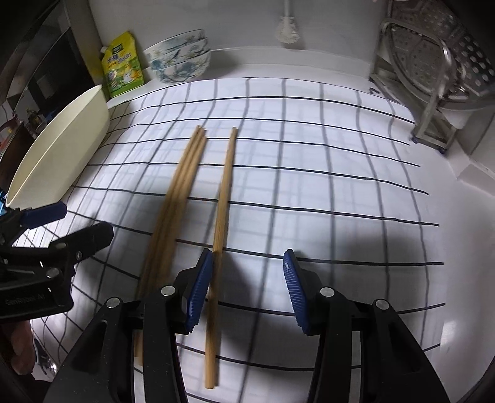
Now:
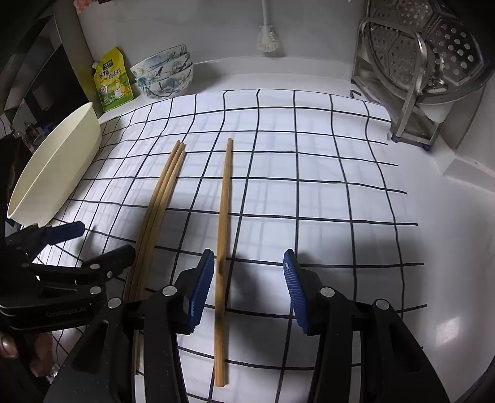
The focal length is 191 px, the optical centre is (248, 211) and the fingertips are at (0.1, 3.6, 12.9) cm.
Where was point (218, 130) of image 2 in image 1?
[241, 117]
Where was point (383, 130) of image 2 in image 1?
[405, 131]
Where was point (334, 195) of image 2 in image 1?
[365, 191]
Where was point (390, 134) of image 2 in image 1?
[410, 135]
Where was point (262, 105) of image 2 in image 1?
[288, 95]
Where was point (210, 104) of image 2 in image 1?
[232, 90]
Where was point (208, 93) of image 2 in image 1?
[230, 79]
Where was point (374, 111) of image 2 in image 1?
[399, 111]
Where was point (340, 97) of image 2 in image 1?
[367, 94]
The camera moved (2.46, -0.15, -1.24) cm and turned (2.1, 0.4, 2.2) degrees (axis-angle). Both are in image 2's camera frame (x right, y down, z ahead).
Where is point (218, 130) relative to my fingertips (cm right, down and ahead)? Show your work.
Same point in image 1: (241, 117)
Lens distortion: too large to triangulate
Depth by eye ≈ 22.9 cm
Right of the camera ≈ -4.0 cm
Down from the camera ≈ -10.5 cm
From the fingertips = (right, down, depth) − fingertips = (-4.0, -10.5, 22.9) − (0.1, 3.6, 12.9) = (-4.1, -14.1, 10.0) cm
Would closing now pinch that exact spot? no
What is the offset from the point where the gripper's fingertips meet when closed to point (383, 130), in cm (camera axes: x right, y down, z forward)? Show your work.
Same point in image 1: (405, 131)
Lens distortion: too large to triangulate
Depth by eye ≈ 18.4 cm
Right of the camera ≈ 17.4 cm
Down from the camera ≈ -10.4 cm
From the fingertips = (right, down, depth) − fingertips = (17.4, -10.4, 18.4) − (0.1, 3.6, 12.9) = (17.3, -14.0, 5.5) cm
Would closing now pinch that exact spot? no
